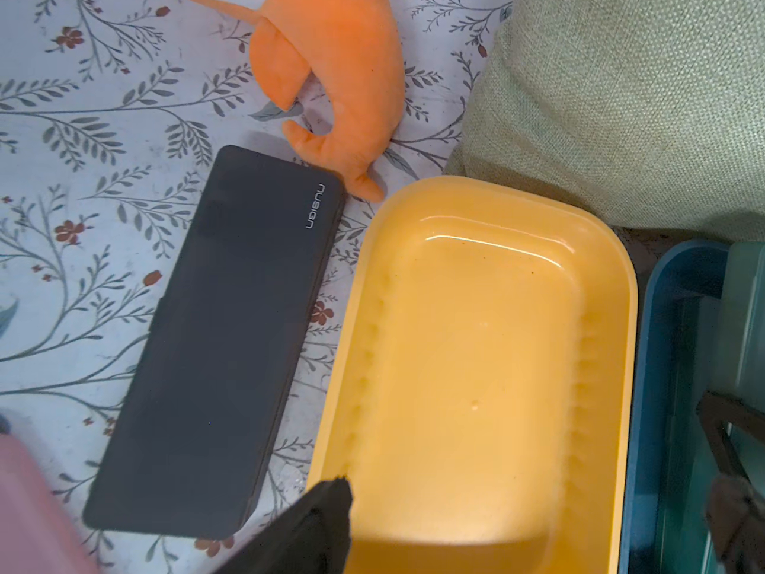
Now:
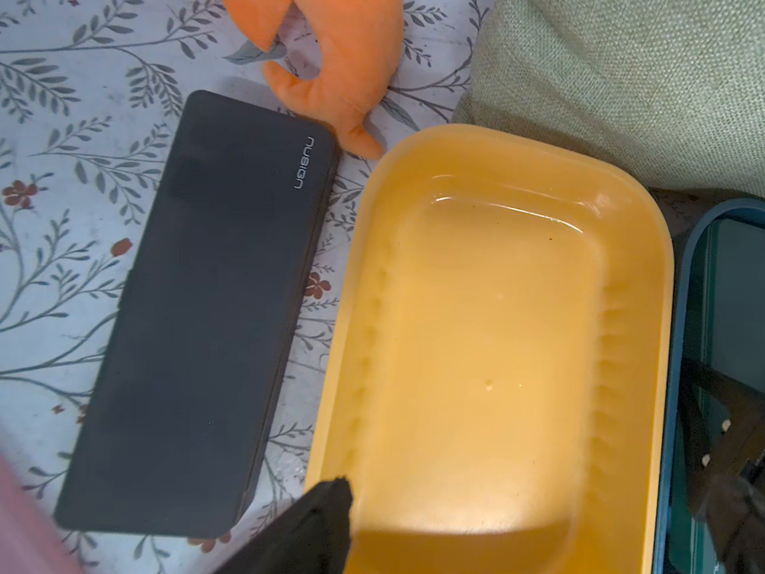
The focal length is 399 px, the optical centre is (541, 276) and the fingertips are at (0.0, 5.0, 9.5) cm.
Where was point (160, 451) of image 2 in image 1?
[178, 459]
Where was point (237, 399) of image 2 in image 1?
[247, 414]
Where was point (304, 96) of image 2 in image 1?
[317, 149]
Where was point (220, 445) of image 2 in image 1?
[230, 455]
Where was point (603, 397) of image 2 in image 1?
[579, 417]
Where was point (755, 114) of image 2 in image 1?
[698, 170]
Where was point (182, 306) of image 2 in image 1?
[204, 330]
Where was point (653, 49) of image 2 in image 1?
[610, 117]
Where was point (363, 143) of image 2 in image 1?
[367, 188]
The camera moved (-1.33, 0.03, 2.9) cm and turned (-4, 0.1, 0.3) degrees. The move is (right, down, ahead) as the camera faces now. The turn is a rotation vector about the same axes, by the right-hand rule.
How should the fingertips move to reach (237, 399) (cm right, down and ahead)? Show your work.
In image 1: (247, 414)
Lens distortion: small
Without the rotation = (247, 414) rotated by (4, -0.1, -0.3) degrees = (253, 385)
Disparity in x = 253 − 237 = 16 px
Pixels from centre = 253 − 541 = -288 px
Depth = (focal length × move right − pixels from centre × move ahead) / disparity = (399 × (-1.33) − (-288) × 2.9) / 16 = (-530.67 − (-835.2)) / 16 = 304.53 / 16 = 19.0 cm
Right of the camera ≈ -14.4 cm
Down from the camera ≈ 5.5 cm
Offset = (right, down, depth) − fingertips = (-14.4, 5.5, 19.0) − (0.0, 5.0, 9.5) = (-14.4, 0.5, 9.5) cm
Between the fingers? no
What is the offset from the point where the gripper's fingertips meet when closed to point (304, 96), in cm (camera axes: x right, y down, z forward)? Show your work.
In image 1: (317, 149)
Lens distortion: small, but non-square pixels can throw off triangulation
Estimated depth ≈ 21.6 cm
Right of the camera ≈ -12.8 cm
Down from the camera ≈ -9.1 cm
Offset = (right, down, depth) − fingertips = (-12.8, -9.1, 21.6) − (0.0, 5.0, 9.5) = (-12.8, -14.1, 12.1) cm
Between the fingers? no
